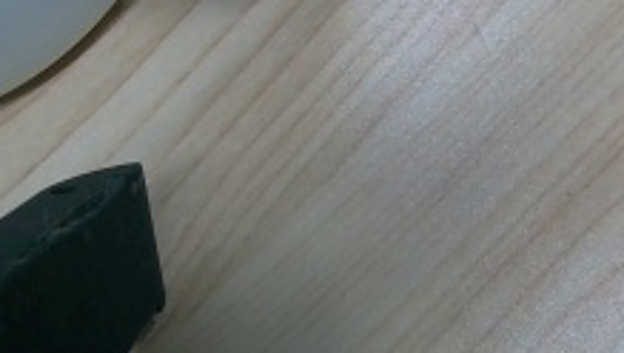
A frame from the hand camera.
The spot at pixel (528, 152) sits 0.103 m from the camera.
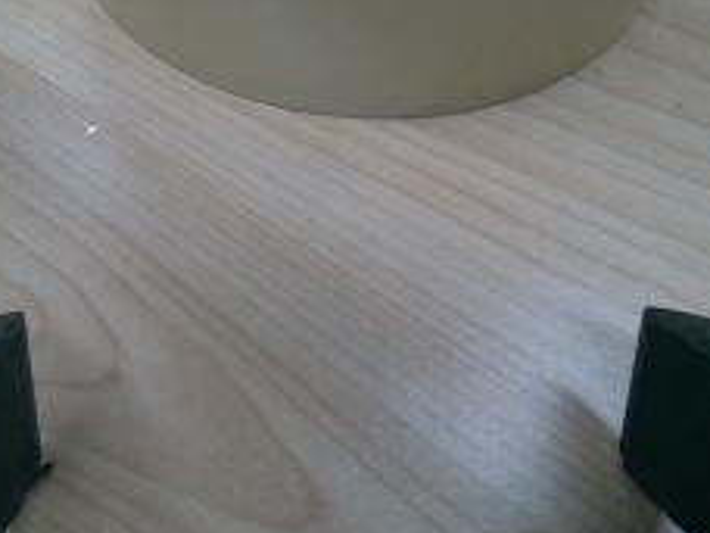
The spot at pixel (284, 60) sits 0.120 m from the camera.
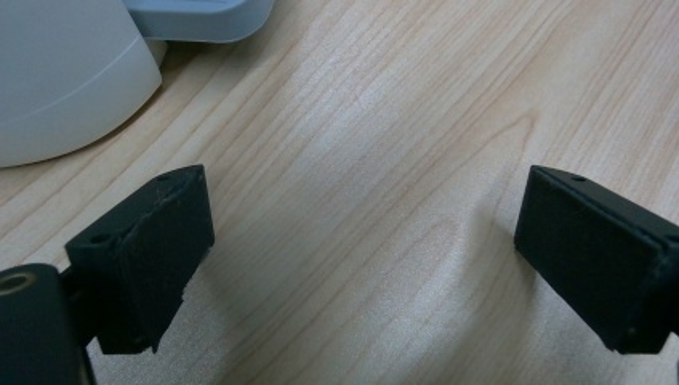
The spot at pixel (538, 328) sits 0.092 m from the camera.
